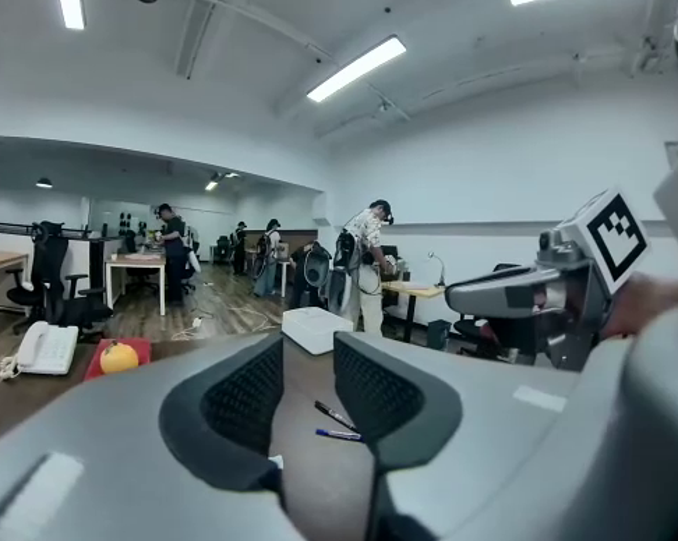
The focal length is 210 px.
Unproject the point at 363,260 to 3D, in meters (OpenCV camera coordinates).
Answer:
(0.231, -0.096, 1.990)

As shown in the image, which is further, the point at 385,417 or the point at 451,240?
the point at 451,240

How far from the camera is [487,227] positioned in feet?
7.712

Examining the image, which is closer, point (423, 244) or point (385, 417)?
point (385, 417)

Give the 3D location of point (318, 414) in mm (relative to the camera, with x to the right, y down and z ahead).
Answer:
(-40, 353, 474)

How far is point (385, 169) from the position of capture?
3.111 m

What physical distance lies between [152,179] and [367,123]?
5311mm

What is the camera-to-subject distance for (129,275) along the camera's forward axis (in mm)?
2745

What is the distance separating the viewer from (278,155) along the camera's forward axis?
3.078 meters

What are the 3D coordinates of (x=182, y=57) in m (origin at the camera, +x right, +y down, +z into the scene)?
(-2.003, -2.732, 1.381)

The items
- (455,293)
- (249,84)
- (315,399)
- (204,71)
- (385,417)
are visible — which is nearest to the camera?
(385,417)

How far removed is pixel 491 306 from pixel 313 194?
430.3cm

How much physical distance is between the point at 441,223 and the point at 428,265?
59.8 centimetres

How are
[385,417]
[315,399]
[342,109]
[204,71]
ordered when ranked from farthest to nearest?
1. [342,109]
2. [204,71]
3. [315,399]
4. [385,417]

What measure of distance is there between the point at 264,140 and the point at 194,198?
328.4 cm

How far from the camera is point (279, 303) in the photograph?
380.6 cm

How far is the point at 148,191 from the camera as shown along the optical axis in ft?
12.227

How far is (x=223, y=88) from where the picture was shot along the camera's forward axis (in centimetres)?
214.9

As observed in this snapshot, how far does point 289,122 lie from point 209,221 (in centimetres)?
368.8

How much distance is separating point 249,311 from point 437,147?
3768mm

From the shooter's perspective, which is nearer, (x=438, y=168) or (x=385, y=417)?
(x=385, y=417)

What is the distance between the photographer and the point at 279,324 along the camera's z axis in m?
2.857

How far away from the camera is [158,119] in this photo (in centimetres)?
166.2
